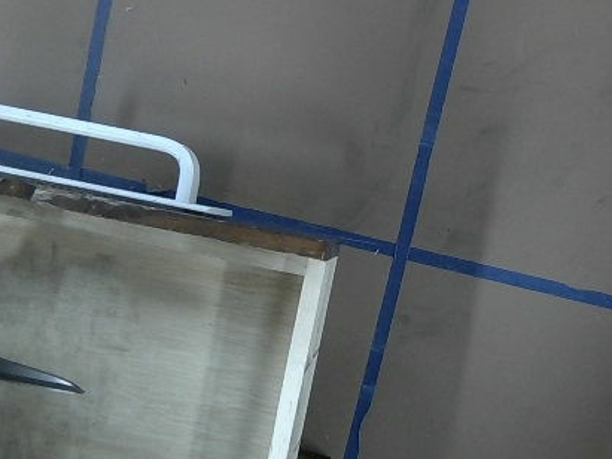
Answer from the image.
> The surface at (456, 246) — depth?
I'd estimate 18.9 inches.
> The surface at (142, 81) — depth?
I'd estimate 20.0 inches.
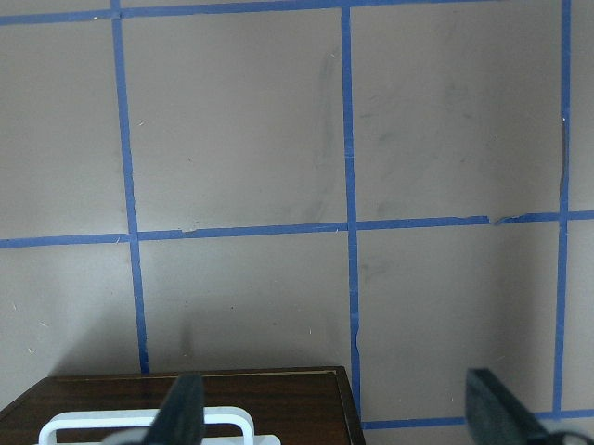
> The surface at (206, 82) — depth?
I'd estimate 18.3 inches.
> The surface at (325, 425) — depth?
I'd estimate 15.4 inches.
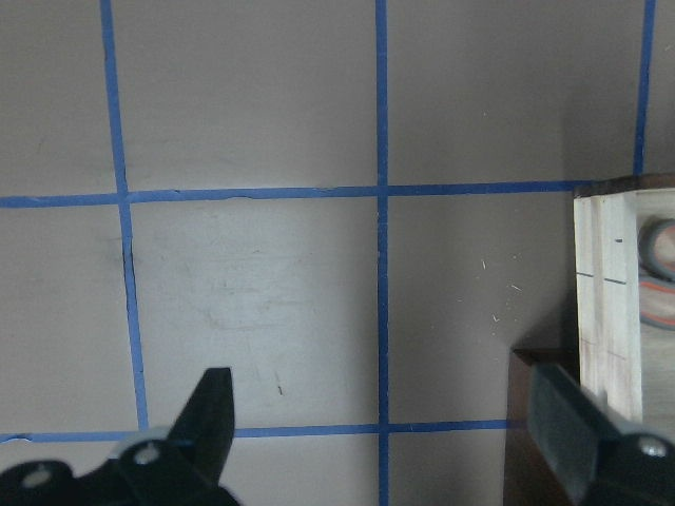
> The surface at (284, 99) — depth?
I'd estimate 17.9 inches.
> The surface at (430, 330) — depth?
I'd estimate 18.6 inches.
